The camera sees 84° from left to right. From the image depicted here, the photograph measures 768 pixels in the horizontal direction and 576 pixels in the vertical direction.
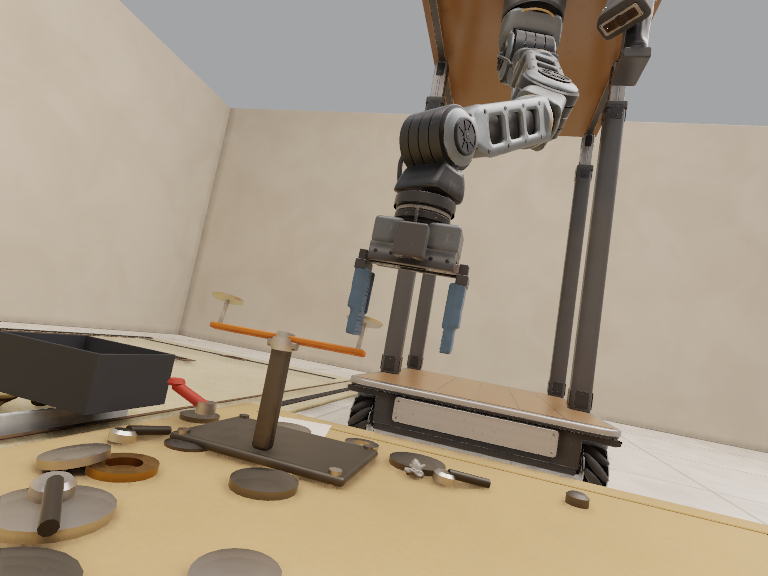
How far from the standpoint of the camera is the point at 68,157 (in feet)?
7.228

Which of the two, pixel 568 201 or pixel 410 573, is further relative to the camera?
pixel 568 201

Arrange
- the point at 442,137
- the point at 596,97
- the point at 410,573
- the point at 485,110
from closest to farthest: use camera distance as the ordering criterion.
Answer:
1. the point at 410,573
2. the point at 442,137
3. the point at 485,110
4. the point at 596,97

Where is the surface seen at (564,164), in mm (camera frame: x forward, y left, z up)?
(2677, -1129, 772)

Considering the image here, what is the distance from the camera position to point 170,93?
277.3 cm

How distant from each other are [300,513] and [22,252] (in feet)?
7.781

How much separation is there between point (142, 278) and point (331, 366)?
1346mm

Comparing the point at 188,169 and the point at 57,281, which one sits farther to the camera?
the point at 188,169

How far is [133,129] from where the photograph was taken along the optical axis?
2.547 meters

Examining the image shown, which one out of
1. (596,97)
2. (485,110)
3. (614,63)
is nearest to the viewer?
(485,110)

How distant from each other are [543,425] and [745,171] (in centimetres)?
252.0

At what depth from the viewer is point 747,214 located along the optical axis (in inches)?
94.23

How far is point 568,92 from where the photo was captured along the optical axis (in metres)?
0.688

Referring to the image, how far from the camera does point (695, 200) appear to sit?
97.15 inches

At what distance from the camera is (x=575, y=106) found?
148.4 cm

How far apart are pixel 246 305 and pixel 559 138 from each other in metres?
2.377

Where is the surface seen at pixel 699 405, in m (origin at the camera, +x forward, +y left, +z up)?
(2.306, -1.700, -0.633)

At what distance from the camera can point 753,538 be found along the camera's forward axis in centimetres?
57.1

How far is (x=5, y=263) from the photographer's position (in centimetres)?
199.3

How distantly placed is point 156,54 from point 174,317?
5.621 ft

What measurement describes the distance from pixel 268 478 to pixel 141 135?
2.787m

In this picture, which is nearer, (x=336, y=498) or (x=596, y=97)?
(x=336, y=498)

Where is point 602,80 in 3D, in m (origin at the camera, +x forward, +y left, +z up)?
(1.330, -0.679, 0.645)
